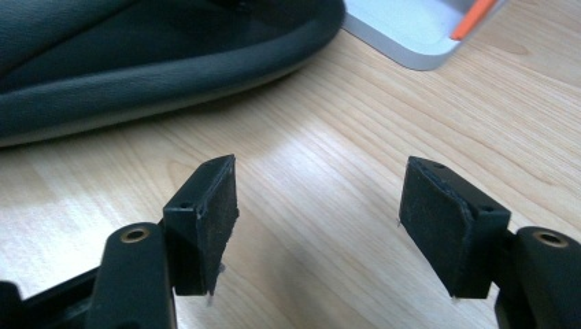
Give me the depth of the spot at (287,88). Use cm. 17.6cm.
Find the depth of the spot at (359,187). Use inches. 5.8in.
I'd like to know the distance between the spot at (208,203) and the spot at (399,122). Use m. 0.131m.
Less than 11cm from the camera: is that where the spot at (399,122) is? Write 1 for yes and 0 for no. 0
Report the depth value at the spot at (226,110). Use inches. 6.5in.
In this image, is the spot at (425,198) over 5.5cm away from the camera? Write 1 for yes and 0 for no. 1
